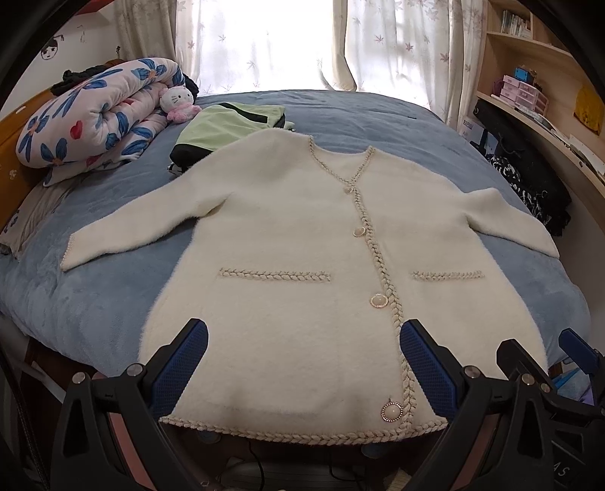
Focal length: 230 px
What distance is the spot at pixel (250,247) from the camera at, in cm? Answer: 33.9 centimeters.
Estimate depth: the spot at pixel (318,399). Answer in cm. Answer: 19.7 centimeters.
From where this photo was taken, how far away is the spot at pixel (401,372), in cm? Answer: 20.5 centimeters.
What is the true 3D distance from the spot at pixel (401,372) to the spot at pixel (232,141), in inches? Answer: 22.8 inches.
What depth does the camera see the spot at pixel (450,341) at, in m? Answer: 0.227 meters.
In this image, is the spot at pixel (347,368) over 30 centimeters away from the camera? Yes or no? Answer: No.
